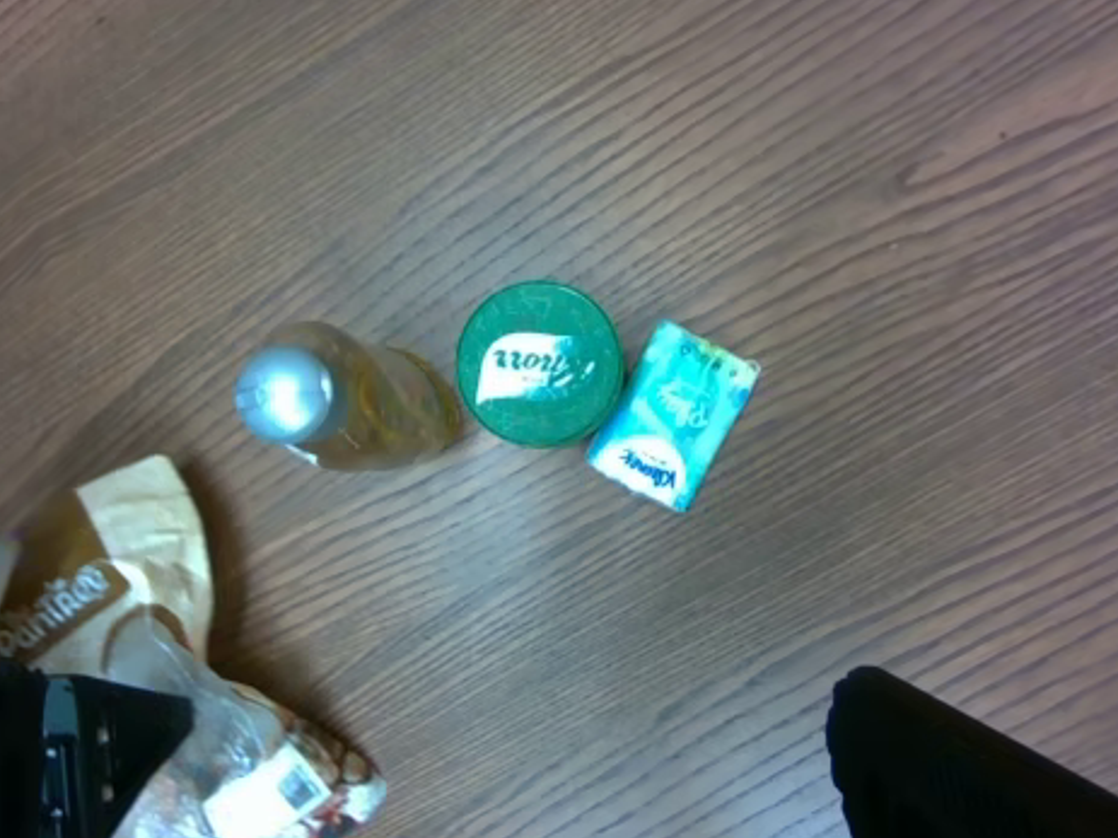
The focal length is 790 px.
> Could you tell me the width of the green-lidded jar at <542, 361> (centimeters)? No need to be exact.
6 cm
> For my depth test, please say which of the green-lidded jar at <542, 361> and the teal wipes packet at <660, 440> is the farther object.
the teal wipes packet
